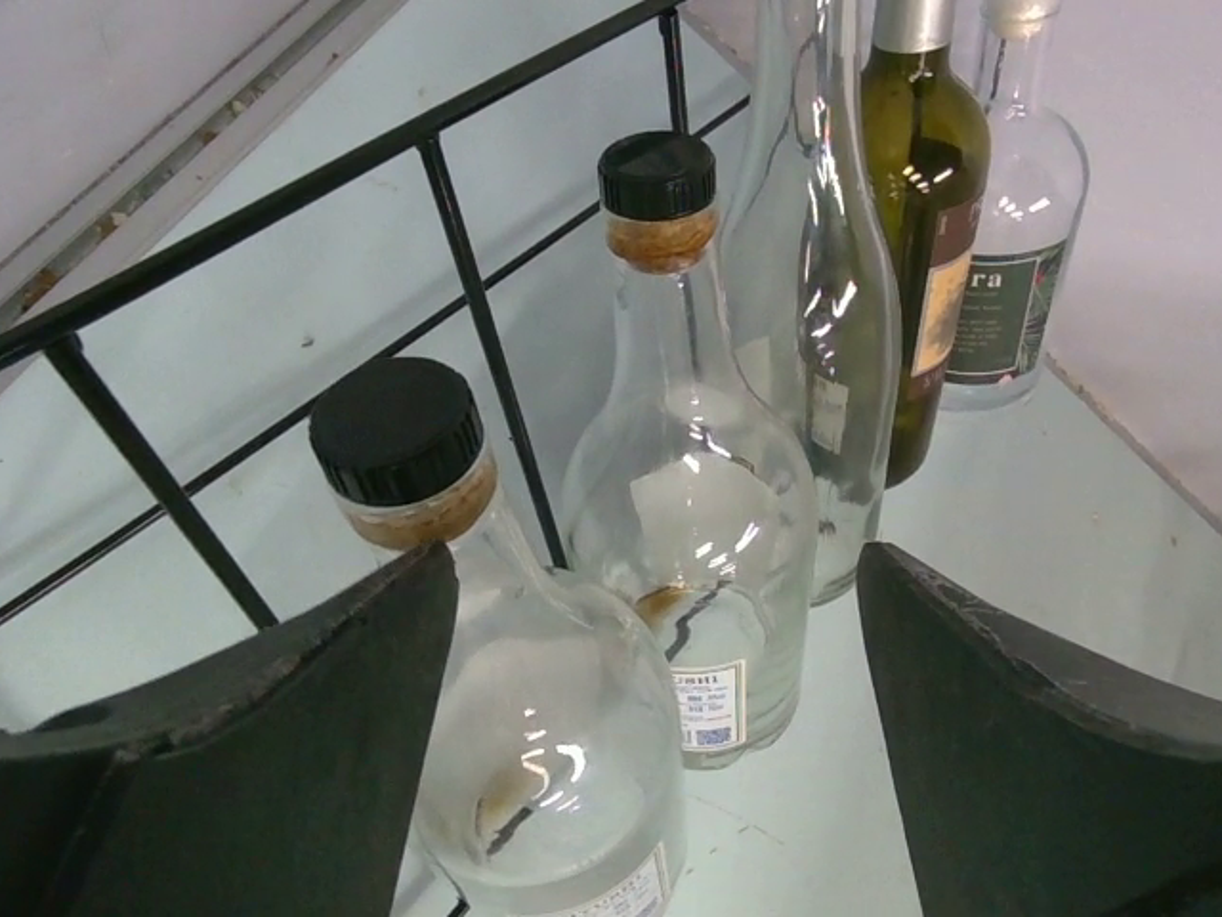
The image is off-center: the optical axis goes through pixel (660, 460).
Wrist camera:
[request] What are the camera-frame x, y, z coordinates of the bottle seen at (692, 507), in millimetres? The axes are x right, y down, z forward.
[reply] (10, 15, 267)
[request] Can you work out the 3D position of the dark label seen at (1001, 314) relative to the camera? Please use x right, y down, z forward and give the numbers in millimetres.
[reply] (173, -74, 415)
